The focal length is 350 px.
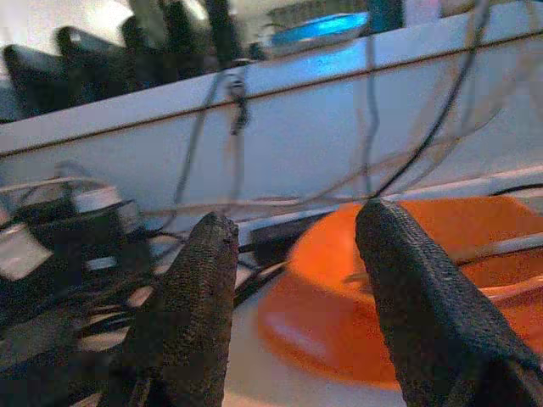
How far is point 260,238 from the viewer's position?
0.45 meters

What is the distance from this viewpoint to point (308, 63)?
1.341 ft

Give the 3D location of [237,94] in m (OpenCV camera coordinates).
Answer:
(-0.045, -0.140, 0.423)

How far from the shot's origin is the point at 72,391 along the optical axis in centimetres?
21.9

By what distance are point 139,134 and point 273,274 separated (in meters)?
0.26

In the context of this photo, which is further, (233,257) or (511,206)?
(511,206)

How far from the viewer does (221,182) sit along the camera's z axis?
472 millimetres

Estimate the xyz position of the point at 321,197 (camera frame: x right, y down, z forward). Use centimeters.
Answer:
(6.4, -1.5, 46.8)

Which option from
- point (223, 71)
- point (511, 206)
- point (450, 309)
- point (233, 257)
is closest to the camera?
point (450, 309)

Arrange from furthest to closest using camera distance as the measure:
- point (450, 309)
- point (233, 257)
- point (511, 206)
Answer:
point (511, 206) → point (233, 257) → point (450, 309)

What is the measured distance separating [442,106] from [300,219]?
227 mm

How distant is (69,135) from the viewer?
1.473 feet

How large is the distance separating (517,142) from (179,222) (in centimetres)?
46.4

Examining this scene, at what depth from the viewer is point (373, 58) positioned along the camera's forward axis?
0.40 meters

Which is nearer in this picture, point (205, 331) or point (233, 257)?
point (205, 331)

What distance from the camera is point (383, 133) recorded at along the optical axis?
0.44 m

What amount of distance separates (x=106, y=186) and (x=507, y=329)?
505 millimetres

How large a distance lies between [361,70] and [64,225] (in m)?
0.39

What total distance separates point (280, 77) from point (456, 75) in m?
0.21

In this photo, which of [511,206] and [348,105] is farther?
[348,105]

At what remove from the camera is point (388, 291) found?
0.269ft

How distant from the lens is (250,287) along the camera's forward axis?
0.37 m

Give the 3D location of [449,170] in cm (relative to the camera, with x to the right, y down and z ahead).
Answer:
(23.5, -5.1, 46.0)
